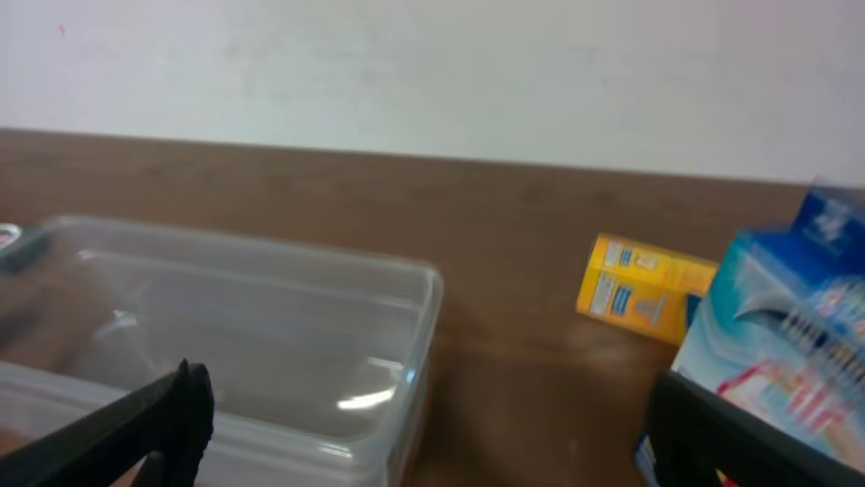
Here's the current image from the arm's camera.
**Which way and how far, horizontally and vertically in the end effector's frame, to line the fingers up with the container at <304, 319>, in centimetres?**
Aligning the claw with the container at <304, 319> in gripper coordinates takes 9.6 cm left and 12.3 cm down.

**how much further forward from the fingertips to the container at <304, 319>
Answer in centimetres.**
Projected onto the approach axis, the distance from the fingertips to the container at <304, 319> comes to 20.8 cm.

